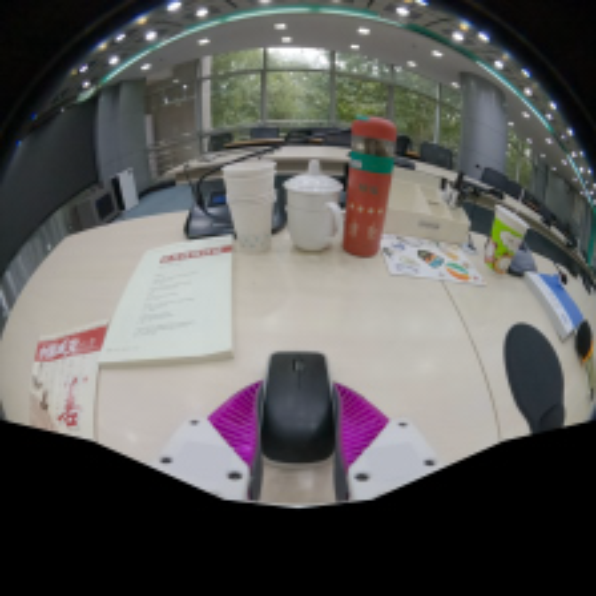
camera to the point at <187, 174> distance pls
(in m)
1.324 meters from the camera.

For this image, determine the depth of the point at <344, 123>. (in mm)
3863 millimeters or so.

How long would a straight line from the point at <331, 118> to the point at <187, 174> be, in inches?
Straight line: 160.8 inches.

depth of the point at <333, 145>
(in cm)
207.3 centimeters or so.

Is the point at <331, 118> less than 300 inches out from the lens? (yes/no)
yes

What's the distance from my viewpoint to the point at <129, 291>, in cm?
Estimated at 28.6 centimeters.

